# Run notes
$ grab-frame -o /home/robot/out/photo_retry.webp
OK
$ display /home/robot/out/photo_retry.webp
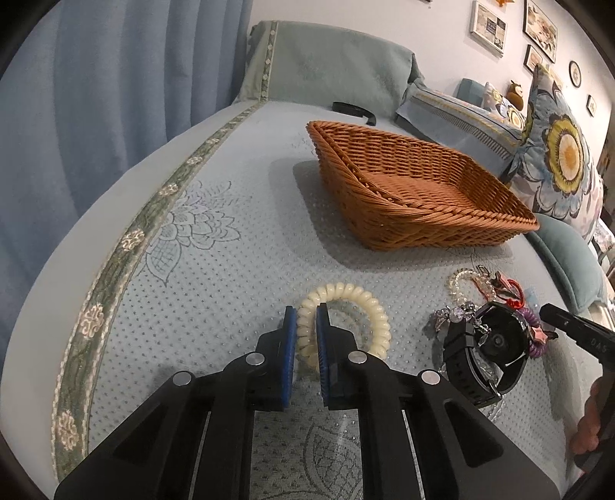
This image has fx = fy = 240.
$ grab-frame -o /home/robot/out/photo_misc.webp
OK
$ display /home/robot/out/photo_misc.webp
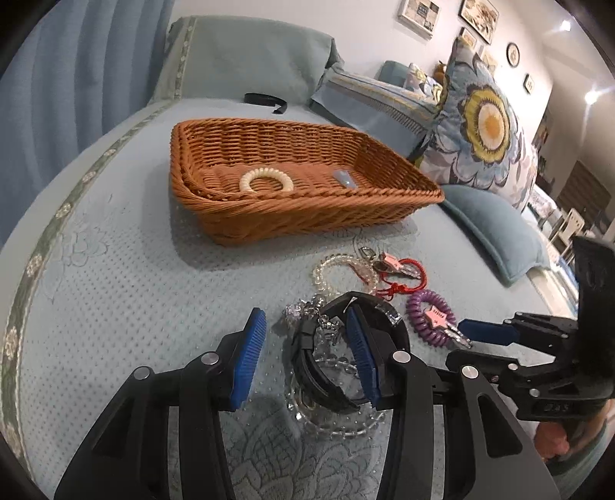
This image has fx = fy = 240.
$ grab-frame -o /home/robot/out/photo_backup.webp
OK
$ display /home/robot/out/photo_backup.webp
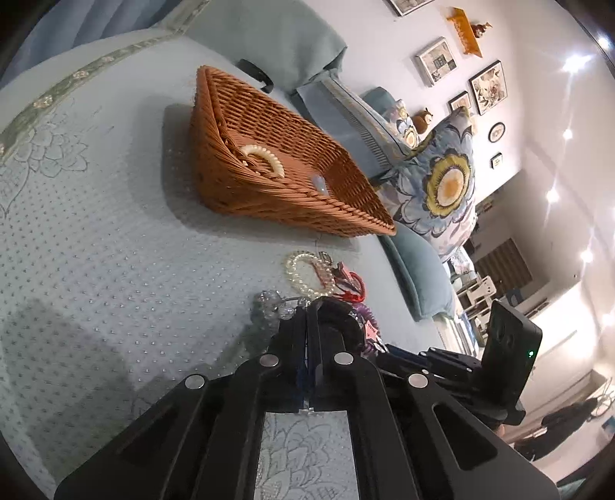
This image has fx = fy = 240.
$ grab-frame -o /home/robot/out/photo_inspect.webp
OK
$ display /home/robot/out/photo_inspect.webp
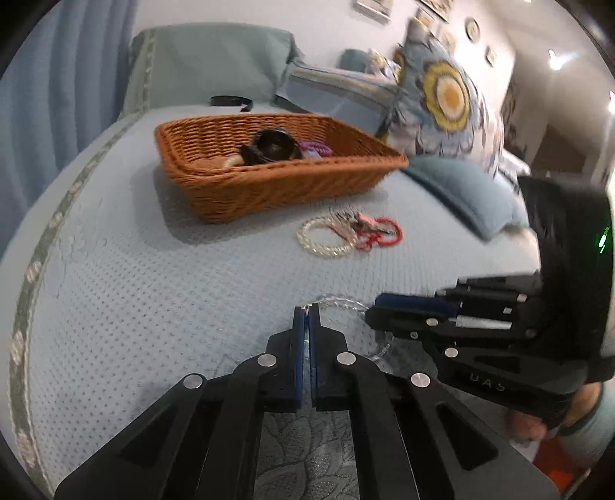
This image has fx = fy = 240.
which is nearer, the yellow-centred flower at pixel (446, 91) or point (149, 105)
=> The yellow-centred flower at pixel (446, 91).
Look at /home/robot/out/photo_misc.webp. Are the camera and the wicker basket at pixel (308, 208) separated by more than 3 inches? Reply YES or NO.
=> YES.
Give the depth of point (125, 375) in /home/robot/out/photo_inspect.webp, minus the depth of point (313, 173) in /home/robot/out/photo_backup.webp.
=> -10.2 inches.
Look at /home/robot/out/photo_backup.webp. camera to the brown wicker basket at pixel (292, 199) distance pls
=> 5.8 inches.
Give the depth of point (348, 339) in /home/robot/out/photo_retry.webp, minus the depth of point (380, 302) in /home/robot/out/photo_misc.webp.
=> -1.7 inches.
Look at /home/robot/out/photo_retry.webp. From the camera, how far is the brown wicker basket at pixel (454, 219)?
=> 5.4 inches.
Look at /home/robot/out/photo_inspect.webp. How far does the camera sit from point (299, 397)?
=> 2.6 inches.
